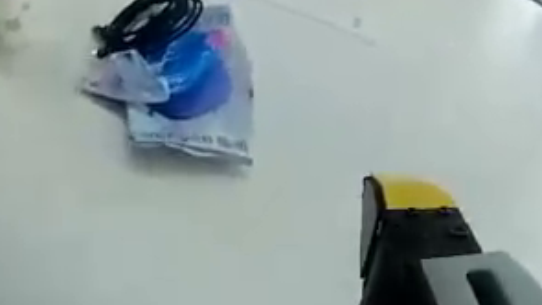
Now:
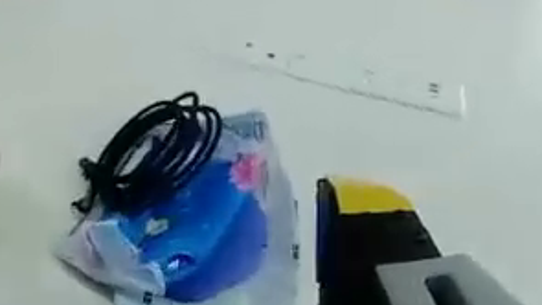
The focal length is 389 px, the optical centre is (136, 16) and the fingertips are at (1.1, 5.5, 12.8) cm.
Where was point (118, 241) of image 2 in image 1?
[136, 63]
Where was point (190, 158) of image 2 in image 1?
[180, 23]
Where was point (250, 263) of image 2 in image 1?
[222, 96]
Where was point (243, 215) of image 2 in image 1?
[215, 65]
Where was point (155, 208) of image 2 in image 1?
[153, 54]
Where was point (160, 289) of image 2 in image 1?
[166, 97]
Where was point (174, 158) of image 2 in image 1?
[170, 21]
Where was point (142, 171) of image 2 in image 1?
[147, 28]
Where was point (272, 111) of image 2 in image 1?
[235, 9]
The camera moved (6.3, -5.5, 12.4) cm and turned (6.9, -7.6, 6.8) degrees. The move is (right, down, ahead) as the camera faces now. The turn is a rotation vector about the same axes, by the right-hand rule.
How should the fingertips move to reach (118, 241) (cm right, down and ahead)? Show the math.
In image 1: (136, 63)
Lens distortion: too large to triangulate
Depth ≈ 20.5 cm
Right of the camera ≈ -1.1 cm
Down from the camera ≈ 13.5 cm
From the fingertips = (right, down, depth) - fingertips = (-1.1, 13.5, 20.5) - (1.1, 5.5, 12.8) = (-2.2, 8.0, 7.7) cm
Between the fingers? no
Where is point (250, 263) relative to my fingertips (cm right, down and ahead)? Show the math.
In image 1: (222, 96)
Lens distortion: too large to triangulate
Depth ≈ 20.4 cm
Right of the camera ≈ 7.3 cm
Down from the camera ≈ 15.8 cm
From the fingertips = (right, down, depth) - fingertips = (7.3, 15.8, 20.4) - (1.1, 5.5, 12.8) = (6.2, 10.3, 7.6) cm
Between the fingers? no
